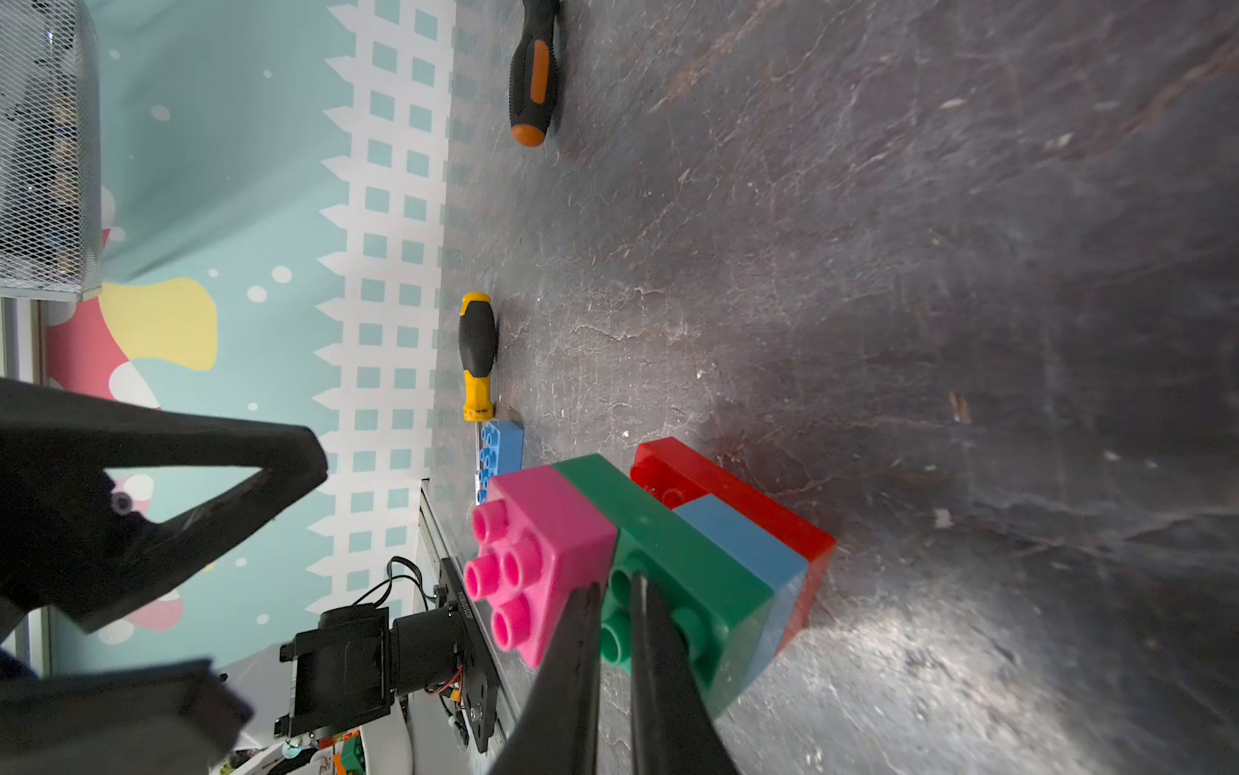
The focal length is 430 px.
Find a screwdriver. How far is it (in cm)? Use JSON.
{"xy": [535, 71], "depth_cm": 28.3}
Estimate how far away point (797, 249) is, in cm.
13.8
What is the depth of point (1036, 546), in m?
0.089
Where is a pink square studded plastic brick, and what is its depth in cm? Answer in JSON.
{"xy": [544, 537], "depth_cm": 9.0}
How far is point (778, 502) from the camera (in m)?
0.141
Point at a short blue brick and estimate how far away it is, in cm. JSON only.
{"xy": [737, 537], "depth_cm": 10.7}
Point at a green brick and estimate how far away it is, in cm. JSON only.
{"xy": [716, 595], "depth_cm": 8.6}
